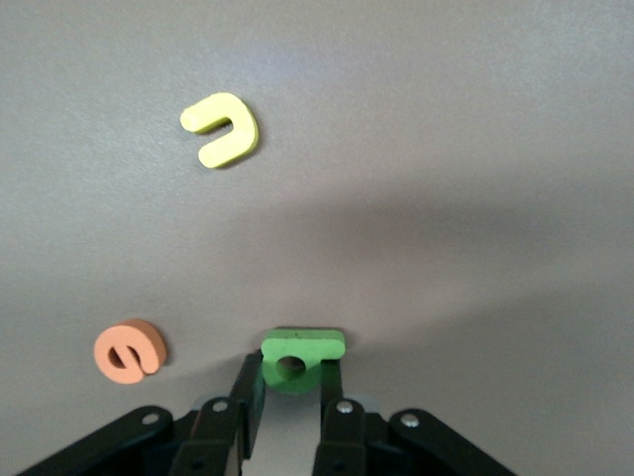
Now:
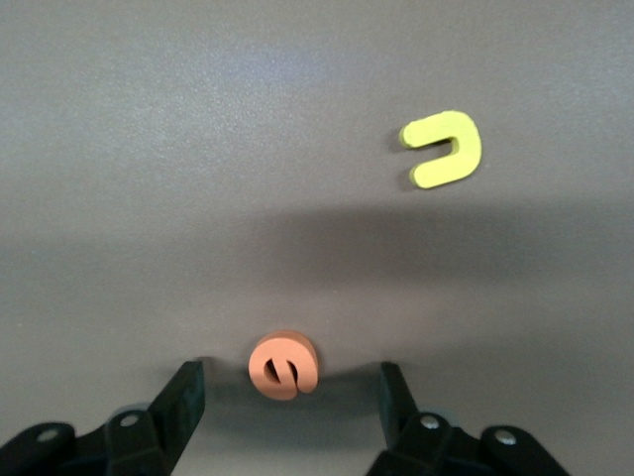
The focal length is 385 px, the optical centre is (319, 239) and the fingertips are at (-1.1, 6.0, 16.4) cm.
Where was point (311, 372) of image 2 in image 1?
[151, 354]
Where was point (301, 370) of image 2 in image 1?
[142, 353]
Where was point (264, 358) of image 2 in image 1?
[107, 346]
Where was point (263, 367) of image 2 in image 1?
[107, 355]
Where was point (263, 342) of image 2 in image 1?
[103, 332]
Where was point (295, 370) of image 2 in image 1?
[136, 354]
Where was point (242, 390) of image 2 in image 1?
[92, 378]
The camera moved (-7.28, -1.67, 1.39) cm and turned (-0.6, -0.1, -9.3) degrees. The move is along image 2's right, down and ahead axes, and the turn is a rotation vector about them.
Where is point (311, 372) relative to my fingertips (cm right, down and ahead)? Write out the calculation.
In image 1: (151, 354)
Lens distortion: small
With the camera's turn undone = (151, 354) rotated by (0.6, 0.1, 9.3) degrees = (136, 321)
Disparity in x = 136 − 311 = -175 px
Pixels from centre = 136 − 319 = -183 px
Depth = (focal length × move right − pixels from centre × move ahead) / disparity = (385 × (-7.28) − (-183) × 1.39) / (-175) = (-2802.8 − (-254.37)) / (-175) = -2548.43 / (-175) = 14.6 cm
Right of the camera = (x − centre x) × depth / focal length = (311 − 319) × 14.6 / 385 = -0.3 cm
Down from the camera = (y − centre y) × depth / focal length = (372 − 239) × 14.6 / 385 = 5.0 cm
From the fingertips = (right, down, depth) − fingertips = (-0.3, 5.0, 14.6) − (-1.1, 6.0, 16.4) = (0.8, -1.0, -1.8) cm
Between the fingers? maybe
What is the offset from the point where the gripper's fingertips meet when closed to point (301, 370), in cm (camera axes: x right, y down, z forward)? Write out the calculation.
In image 1: (142, 353)
Lens distortion: small
With the camera's turn undone = (142, 353) rotated by (0.6, 0.1, 9.3) degrees = (128, 319)
Disparity in x = 128 − 301 = -173 px
Pixels from centre = 128 − 319 = -191 px
Depth = (focal length × move right − pixels from centre × move ahead) / disparity = (385 × (-7.28) − (-191) × 1.39) / (-173) = (-2802.8 − (-265.49)) / (-173) = -2537.31 / (-173) = 14.7 cm
Right of the camera = (x − centre x) × depth / focal length = (301 − 319) × 14.7 / 385 = -0.7 cm
Down from the camera = (y − centre y) × depth / focal length = (370 − 239) × 14.7 / 385 = 5.0 cm
From the fingertips = (right, down, depth) − fingertips = (-0.7, 5.0, 14.7) − (-1.1, 6.0, 16.4) = (0.4, -1.0, -1.7) cm
Between the fingers? maybe
